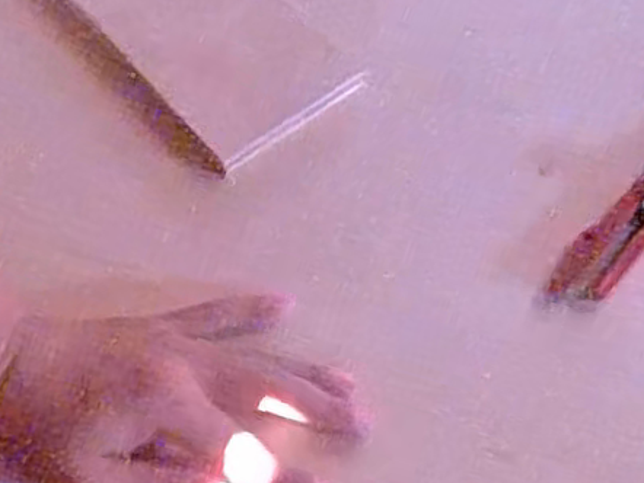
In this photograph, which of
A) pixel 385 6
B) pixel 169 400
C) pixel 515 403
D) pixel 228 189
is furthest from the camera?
pixel 385 6

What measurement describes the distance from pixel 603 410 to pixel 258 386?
0.174m

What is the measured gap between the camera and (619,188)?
51.1cm

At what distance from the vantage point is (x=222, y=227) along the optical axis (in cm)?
49.4

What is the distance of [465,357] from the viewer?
0.473 metres

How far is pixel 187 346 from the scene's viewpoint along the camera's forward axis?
0.439m

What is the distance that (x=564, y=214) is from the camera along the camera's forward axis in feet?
1.670

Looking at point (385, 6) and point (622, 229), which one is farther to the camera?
point (385, 6)

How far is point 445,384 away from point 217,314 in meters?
0.119

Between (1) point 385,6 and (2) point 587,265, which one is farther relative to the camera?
(1) point 385,6

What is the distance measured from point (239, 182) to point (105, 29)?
0.124 meters

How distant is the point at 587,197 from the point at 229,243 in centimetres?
19.8

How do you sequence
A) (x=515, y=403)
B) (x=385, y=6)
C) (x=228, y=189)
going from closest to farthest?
(x=515, y=403), (x=228, y=189), (x=385, y=6)

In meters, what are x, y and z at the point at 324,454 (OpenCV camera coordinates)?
(0.001, 0.101, 0.437)

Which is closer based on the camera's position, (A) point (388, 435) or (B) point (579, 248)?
(A) point (388, 435)

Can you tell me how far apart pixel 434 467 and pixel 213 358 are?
0.118 m

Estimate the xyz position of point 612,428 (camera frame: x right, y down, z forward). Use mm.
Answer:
(144, 93, 456)

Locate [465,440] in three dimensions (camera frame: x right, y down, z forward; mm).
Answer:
(70, 97, 450)

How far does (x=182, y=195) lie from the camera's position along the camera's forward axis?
19.61 inches

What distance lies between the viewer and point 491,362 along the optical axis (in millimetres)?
473

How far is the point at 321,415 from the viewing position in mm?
441

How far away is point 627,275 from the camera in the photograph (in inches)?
19.43

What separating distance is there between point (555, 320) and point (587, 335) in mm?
18
